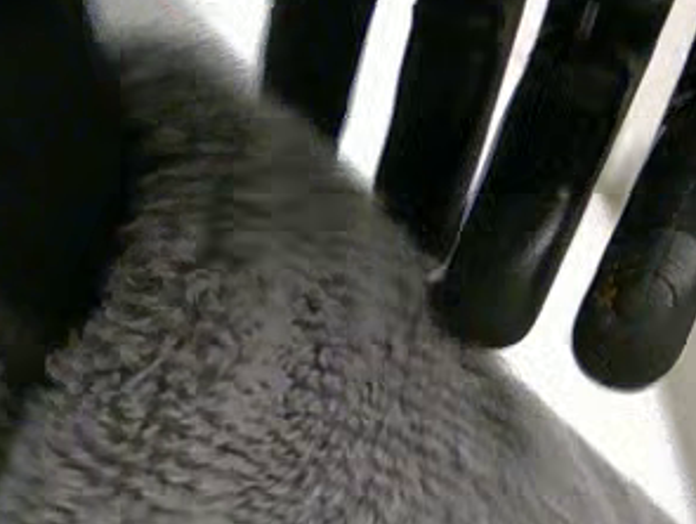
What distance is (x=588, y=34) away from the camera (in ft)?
0.403

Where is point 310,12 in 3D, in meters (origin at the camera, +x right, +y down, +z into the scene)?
(-0.006, -0.036, 0.140)

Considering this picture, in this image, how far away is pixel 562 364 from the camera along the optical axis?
1.885ft

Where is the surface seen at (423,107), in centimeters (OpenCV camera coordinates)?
(1.1, -2.2, 13.8)

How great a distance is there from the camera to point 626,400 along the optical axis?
0.671 m

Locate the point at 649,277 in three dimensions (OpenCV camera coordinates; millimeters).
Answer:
(37, 2, 115)

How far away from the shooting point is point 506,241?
0.123 metres

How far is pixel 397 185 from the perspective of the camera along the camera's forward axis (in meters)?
0.140

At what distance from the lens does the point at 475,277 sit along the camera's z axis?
0.123 m

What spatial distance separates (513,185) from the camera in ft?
0.407

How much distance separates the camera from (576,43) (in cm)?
12.3

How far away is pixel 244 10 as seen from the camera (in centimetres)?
40.0
